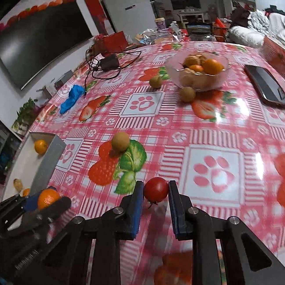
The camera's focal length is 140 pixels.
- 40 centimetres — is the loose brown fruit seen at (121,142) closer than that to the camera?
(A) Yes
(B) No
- (A) Yes
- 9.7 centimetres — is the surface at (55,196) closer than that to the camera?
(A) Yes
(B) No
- (B) No
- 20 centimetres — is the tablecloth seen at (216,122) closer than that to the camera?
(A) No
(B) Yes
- (B) Yes
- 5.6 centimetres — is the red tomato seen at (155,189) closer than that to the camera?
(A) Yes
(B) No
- (B) No
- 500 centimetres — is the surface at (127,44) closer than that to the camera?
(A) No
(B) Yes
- (B) Yes
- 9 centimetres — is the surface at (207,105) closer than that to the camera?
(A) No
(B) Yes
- (A) No
